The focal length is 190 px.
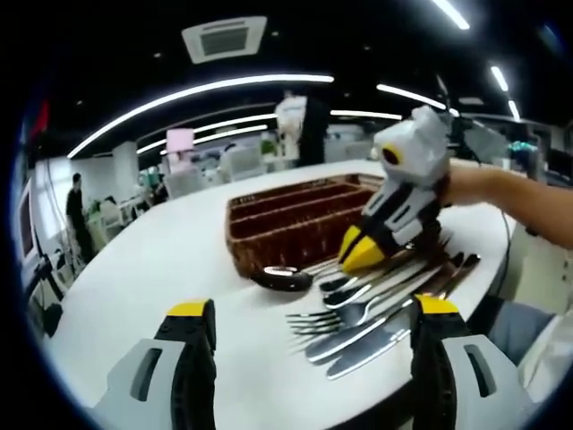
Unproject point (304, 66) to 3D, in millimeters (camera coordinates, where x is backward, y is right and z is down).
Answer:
(-2454, 5, -2632)

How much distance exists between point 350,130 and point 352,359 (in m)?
4.07

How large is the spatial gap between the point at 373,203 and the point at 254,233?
0.19 m

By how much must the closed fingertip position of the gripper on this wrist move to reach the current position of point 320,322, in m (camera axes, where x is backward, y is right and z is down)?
(-0.018, 0.016, 0.034)

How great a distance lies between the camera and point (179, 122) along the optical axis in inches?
115.15

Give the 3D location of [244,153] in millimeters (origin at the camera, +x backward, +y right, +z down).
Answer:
(-2018, -688, -775)

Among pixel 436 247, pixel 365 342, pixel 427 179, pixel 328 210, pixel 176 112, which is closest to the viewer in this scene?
pixel 365 342

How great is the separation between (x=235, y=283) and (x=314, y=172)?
0.80 meters

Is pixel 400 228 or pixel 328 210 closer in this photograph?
pixel 400 228

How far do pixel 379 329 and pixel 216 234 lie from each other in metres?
0.34

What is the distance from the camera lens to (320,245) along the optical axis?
23.5 centimetres

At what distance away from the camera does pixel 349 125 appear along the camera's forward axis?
350.6 cm

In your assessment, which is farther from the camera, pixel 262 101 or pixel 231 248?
pixel 262 101

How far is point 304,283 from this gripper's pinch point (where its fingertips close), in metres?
0.06

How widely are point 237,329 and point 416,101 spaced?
5052 millimetres

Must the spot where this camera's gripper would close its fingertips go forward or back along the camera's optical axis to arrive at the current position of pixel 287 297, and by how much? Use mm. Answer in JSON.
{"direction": "forward", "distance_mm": 52}

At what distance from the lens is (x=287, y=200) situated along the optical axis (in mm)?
376

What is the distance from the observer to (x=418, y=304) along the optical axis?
3.40 inches

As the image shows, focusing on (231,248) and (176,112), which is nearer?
(231,248)

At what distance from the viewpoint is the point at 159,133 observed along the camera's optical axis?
2862mm

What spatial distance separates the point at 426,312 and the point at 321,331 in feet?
0.28

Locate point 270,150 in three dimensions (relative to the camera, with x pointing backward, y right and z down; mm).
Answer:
(-2837, -535, -1124)

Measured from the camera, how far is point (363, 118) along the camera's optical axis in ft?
11.33

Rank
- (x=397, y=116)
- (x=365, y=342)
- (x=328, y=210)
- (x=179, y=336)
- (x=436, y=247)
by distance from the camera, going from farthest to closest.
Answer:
(x=397, y=116)
(x=328, y=210)
(x=436, y=247)
(x=365, y=342)
(x=179, y=336)

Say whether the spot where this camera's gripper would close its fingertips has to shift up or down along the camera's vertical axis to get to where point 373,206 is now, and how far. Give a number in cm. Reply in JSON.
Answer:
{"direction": "up", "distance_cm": 6.8}

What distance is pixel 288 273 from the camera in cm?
18.8

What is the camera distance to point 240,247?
202 mm
